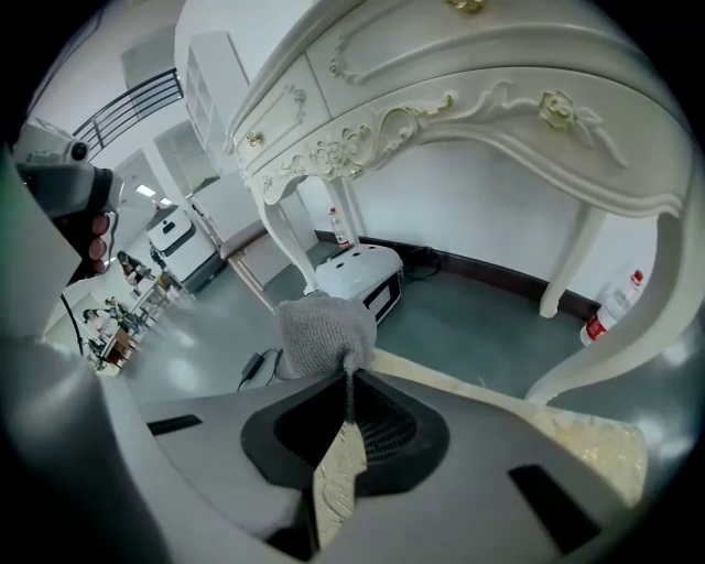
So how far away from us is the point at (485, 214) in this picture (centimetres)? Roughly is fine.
approx. 45 cm
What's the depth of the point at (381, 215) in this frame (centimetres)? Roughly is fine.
approx. 76 cm
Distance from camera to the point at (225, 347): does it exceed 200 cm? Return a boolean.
false
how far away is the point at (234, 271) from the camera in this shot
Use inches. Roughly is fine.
approx. 60 in
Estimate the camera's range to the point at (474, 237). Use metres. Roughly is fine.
approx. 0.52 m
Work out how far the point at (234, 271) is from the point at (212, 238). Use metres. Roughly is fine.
approx. 0.65 m
